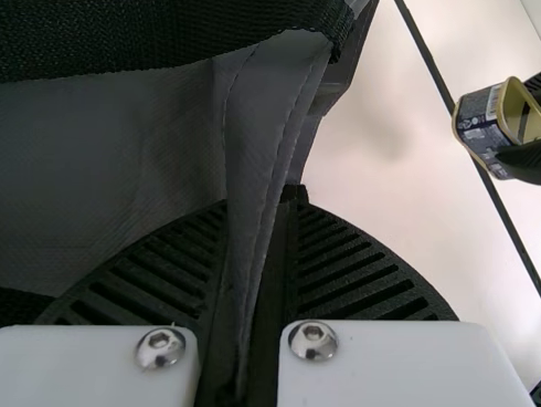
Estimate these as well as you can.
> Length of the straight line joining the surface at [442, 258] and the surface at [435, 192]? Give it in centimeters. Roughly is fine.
I'd say 7cm.
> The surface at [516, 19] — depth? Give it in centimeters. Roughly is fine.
67cm from the camera.
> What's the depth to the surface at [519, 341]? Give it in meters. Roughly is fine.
0.49m from the camera.
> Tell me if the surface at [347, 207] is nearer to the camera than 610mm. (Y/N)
Y.
